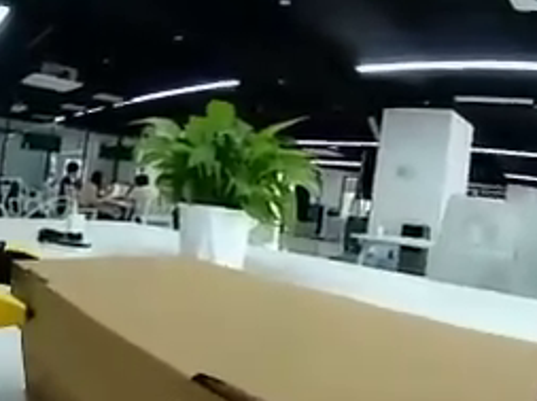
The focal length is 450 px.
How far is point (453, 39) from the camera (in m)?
3.550
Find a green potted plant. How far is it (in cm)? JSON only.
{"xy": [226, 177], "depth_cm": 80.9}
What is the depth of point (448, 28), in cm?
338.1
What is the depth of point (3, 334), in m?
0.333
